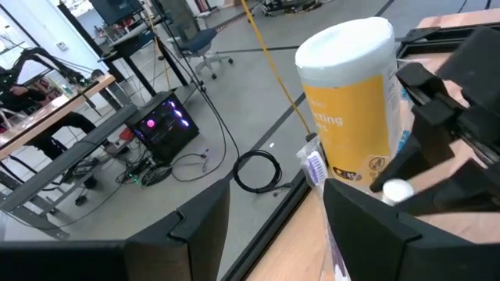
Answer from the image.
Determine the distance from the white cap located at (398, 191) to the yellow container located at (346, 57). Measure in cm. Reply in plain English.

It's about 13.5 centimeters.

Estimate the distance between the camera and the white cap located at (398, 191). Measure in cm. Reply in plain English.

Maybe 20.3 centimeters.

Wider than 1 centimeter? I mean the white cap located at (398, 191).

Yes

